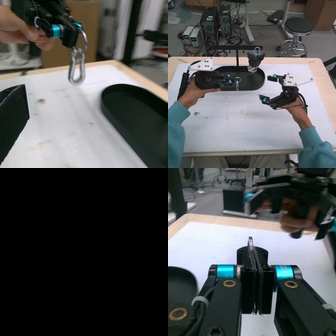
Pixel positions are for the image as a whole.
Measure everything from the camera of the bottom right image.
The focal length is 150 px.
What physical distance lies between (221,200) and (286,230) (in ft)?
8.66

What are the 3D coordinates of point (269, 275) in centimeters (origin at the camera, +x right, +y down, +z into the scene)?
(0.9, 1.2, 8.1)

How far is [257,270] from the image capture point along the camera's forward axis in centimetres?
8.4

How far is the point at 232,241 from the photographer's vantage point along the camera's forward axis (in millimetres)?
501

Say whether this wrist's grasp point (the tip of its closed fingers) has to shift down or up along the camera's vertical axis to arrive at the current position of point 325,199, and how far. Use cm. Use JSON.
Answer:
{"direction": "up", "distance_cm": 7.7}

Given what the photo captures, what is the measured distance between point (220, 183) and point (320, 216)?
3.76 m

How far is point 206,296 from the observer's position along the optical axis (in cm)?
6.7

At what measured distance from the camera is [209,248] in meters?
0.46

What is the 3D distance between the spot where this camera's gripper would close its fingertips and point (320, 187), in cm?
17.6

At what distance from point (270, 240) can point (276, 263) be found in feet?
0.38

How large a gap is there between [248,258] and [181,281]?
1.017ft

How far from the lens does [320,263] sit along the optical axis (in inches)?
17.42

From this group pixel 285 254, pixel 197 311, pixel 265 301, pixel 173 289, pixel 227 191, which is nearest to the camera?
pixel 197 311

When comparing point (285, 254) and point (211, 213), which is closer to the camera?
point (285, 254)

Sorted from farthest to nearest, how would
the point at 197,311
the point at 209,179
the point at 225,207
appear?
the point at 209,179 > the point at 225,207 > the point at 197,311

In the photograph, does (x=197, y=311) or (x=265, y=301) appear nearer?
(x=197, y=311)

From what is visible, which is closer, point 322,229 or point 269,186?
point 322,229

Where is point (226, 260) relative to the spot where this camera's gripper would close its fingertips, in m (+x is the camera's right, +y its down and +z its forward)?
(-0.070, 0.015, 0.309)

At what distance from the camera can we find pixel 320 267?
428 millimetres

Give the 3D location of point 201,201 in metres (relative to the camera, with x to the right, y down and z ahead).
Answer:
(-0.899, -0.910, 2.639)

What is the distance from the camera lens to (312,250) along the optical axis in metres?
0.49

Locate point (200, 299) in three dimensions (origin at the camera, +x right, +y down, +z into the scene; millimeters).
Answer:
(-22, 21, 64)

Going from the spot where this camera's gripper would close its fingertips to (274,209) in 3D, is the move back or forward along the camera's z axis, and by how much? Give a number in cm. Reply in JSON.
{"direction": "forward", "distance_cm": 15.0}

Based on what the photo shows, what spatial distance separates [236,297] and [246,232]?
501 mm

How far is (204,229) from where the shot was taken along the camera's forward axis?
55.2 centimetres

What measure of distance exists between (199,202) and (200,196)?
0.34 metres

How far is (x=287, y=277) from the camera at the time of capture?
0.08 metres
